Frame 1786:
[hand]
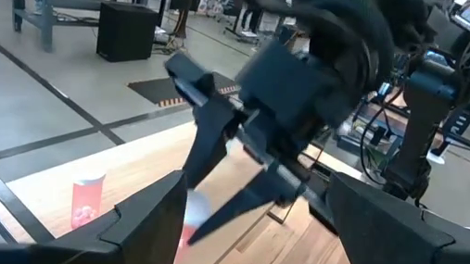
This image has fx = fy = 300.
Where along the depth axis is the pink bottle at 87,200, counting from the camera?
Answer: 0.8 feet
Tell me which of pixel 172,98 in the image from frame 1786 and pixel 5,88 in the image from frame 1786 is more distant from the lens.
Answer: Pixel 172,98 in the image from frame 1786
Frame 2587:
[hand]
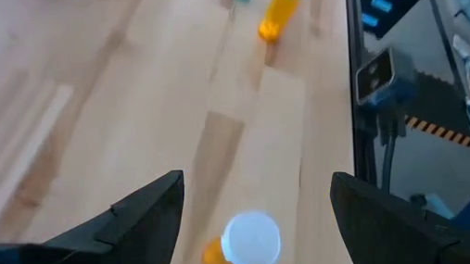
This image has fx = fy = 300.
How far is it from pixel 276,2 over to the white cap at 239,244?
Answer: 0.8 feet
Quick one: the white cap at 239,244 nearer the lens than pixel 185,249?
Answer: Yes
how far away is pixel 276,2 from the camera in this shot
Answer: 0.9 feet
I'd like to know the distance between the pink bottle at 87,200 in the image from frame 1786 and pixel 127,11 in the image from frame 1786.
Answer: 10.6 feet
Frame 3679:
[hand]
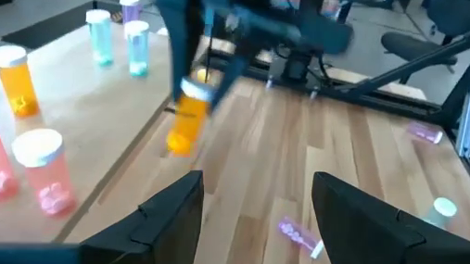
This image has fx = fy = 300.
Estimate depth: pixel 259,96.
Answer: 2.2 feet
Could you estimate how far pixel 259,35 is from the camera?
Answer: 0.7 feet
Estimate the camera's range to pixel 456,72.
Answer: 9.1 feet
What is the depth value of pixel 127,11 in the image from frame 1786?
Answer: 10.1 feet
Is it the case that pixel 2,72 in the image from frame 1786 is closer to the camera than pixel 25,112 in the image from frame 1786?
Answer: No
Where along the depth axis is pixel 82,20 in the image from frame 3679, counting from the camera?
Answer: 9.0 feet
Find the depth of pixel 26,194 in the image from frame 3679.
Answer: 0.7 feet
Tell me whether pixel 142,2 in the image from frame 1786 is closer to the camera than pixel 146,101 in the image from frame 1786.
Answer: No
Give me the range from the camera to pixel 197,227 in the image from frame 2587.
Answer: 0.7 feet
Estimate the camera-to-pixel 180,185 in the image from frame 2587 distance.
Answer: 0.3 feet
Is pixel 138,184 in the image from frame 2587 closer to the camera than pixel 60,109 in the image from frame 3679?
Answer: Yes
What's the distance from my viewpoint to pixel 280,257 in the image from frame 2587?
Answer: 0.7 feet
